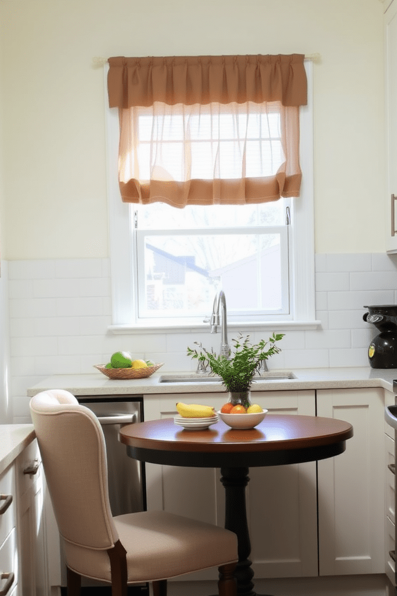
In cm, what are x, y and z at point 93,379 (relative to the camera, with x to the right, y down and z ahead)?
(-49, 38, 393)

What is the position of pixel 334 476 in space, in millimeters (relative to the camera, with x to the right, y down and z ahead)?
(597, 780, 3642)

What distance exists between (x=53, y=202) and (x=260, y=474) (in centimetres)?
170

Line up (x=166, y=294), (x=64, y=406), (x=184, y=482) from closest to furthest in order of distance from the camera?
(x=64, y=406), (x=184, y=482), (x=166, y=294)

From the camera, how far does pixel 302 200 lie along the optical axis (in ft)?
13.9

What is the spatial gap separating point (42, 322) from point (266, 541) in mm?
1551

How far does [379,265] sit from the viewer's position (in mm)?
4242

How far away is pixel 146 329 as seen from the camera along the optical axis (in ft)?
13.8

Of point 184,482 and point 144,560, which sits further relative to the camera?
point 184,482

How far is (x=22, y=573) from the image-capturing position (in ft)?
8.54

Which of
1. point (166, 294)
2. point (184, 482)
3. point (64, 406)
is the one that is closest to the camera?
point (64, 406)

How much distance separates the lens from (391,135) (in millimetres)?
4130

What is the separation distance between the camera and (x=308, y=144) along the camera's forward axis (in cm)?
424

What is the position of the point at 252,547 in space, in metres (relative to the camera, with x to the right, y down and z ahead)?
(0.24, 1.09, 3.63)

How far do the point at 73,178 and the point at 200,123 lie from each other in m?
0.68

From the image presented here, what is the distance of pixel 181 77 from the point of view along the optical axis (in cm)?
417

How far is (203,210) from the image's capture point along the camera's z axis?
4.29 m

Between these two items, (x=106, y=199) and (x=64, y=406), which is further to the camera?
(x=106, y=199)

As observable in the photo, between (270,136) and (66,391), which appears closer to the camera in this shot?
(66,391)

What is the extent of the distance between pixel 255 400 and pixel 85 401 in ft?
2.40

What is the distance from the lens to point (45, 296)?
4.23 meters

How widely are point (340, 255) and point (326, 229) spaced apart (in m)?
0.15

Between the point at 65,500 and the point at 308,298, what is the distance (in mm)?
1901
